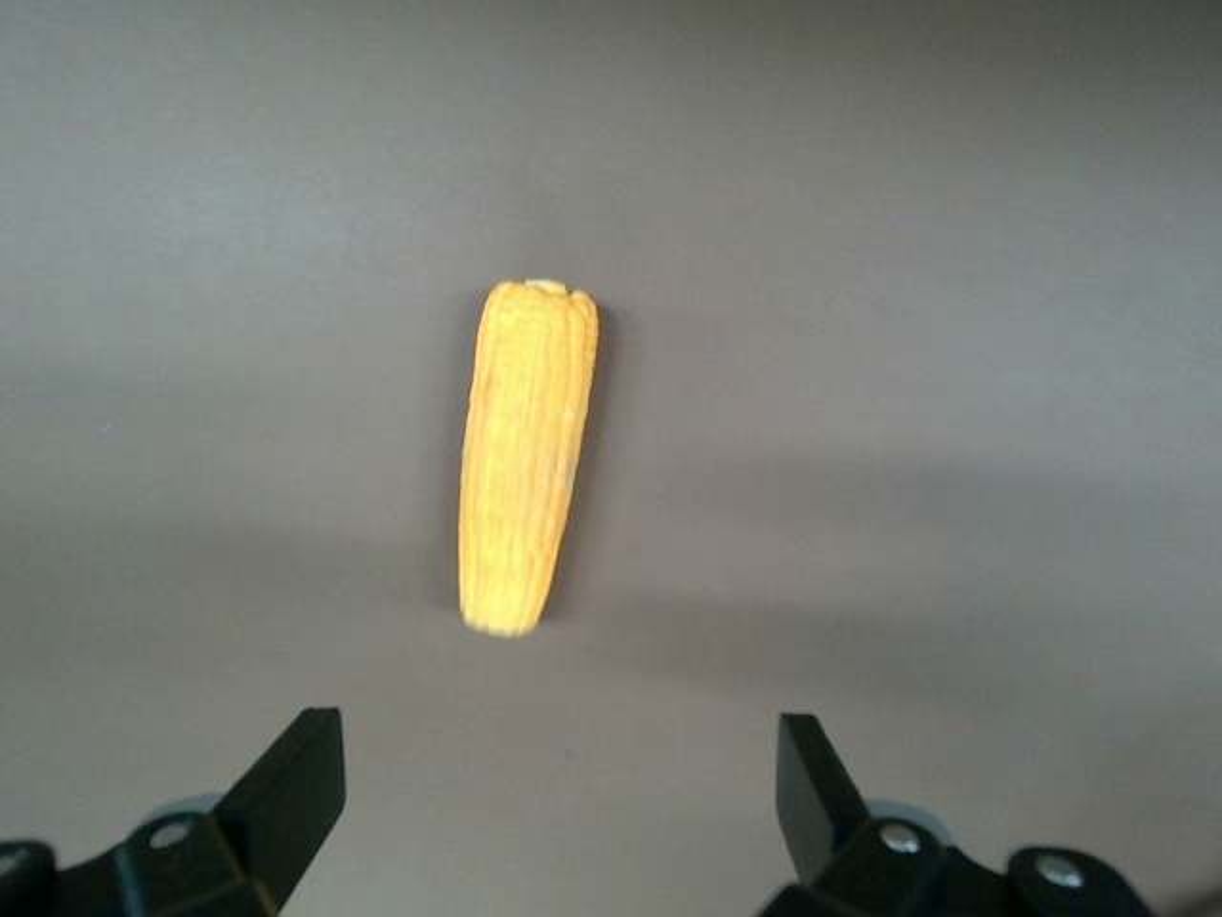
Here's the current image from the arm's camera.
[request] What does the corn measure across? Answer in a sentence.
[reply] The corn measures 4.7 centimetres across.
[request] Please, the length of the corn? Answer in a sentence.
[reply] The span of the corn along its longest direction is 15.5 centimetres.
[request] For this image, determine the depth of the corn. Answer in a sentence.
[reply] Looking through the camera, the corn is about 29.8 centimetres away.
